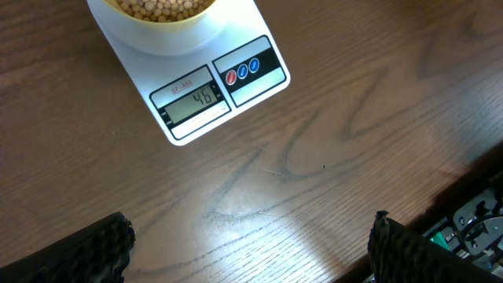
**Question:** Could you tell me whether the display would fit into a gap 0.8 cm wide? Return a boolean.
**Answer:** false

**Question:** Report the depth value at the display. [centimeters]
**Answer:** 27.1 cm

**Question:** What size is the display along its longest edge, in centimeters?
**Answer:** 5.2 cm

